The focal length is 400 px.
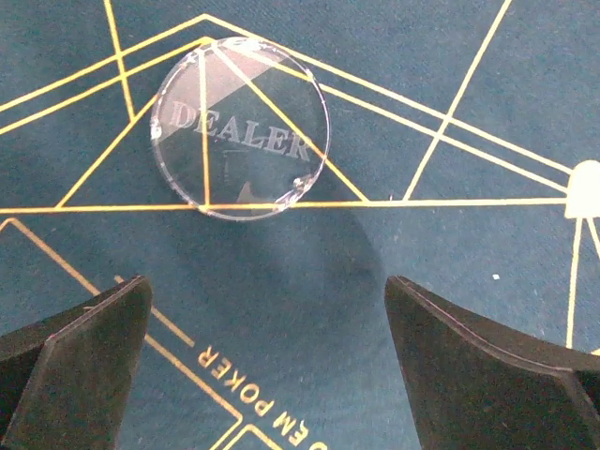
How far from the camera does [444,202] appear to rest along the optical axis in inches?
6.27

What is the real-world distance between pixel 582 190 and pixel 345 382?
0.395ft

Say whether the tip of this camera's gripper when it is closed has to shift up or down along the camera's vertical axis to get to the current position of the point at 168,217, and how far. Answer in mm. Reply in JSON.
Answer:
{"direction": "up", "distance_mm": 23}

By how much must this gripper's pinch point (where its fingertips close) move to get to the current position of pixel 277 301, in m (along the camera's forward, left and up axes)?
(0.010, -0.002, -0.010)

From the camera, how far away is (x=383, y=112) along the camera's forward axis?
15.3 centimetres

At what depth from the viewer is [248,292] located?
0.16 metres

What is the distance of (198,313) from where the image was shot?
0.16 m

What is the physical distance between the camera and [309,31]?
0.15 metres

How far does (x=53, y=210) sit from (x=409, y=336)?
13.5cm

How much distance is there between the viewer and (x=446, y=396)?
100mm

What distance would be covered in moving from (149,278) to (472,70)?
0.14 metres

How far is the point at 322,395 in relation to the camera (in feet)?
0.55

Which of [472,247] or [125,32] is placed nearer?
[125,32]

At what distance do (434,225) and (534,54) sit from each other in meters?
0.07

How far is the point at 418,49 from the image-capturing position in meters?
0.15

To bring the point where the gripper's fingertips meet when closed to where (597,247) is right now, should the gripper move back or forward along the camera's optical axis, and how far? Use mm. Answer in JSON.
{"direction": "forward", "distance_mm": 19}

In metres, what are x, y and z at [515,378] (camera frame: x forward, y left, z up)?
(0.073, -0.038, -0.027)

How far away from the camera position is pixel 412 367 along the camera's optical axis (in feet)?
0.40

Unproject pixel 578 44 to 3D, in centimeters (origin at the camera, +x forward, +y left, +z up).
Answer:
(15.5, -10.3, 6.7)

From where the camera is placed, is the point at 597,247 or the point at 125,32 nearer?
the point at 125,32

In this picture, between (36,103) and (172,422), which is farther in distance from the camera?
(172,422)

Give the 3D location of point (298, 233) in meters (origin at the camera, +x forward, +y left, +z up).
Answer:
(0.156, 0.001, -0.003)

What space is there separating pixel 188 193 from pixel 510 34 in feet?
0.43

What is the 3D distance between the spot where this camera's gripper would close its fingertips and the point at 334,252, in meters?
0.03

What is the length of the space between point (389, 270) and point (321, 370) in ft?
0.16
